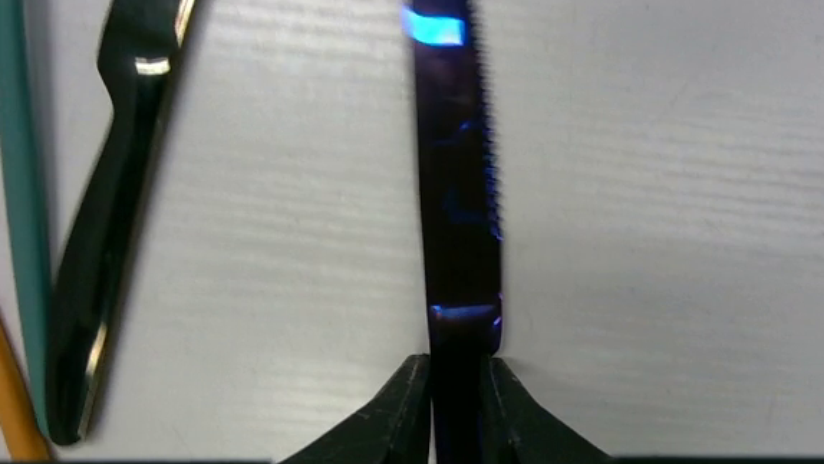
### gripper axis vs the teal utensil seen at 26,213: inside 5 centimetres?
No.

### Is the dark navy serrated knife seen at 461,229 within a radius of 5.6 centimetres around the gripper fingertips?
Yes.

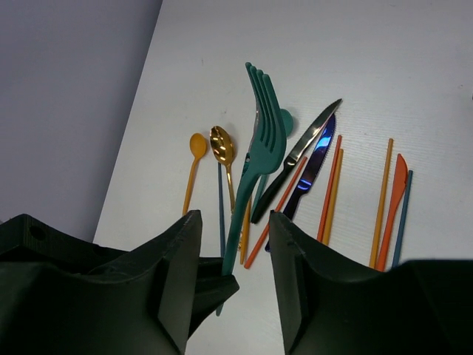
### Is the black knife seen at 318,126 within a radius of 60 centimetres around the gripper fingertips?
Yes.

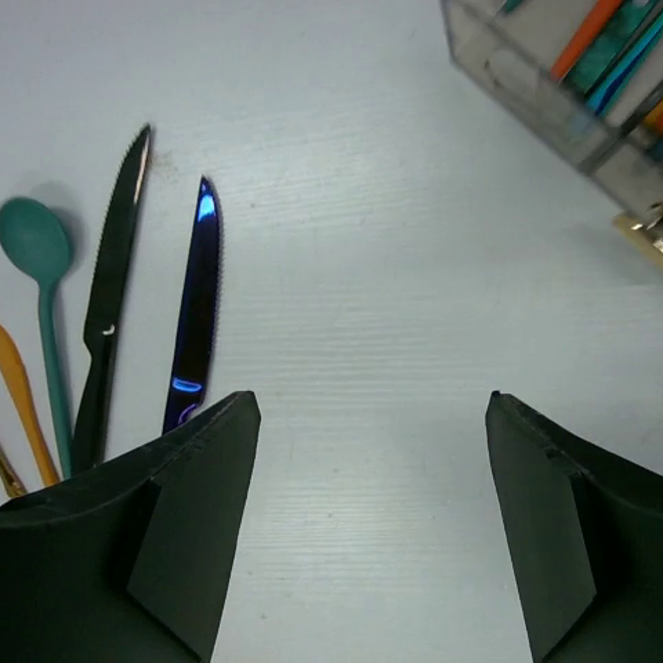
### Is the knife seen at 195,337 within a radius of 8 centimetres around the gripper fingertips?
No.

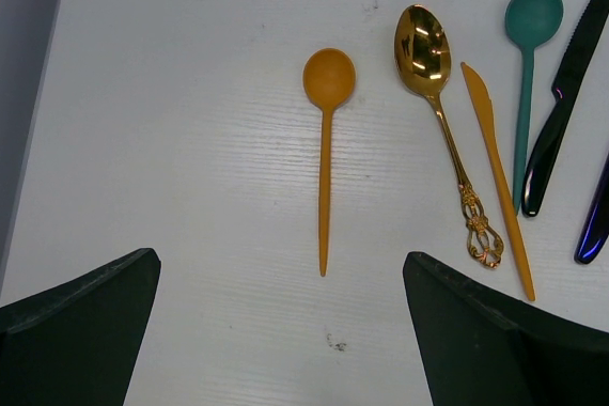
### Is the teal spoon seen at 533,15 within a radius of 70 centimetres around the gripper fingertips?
Yes.

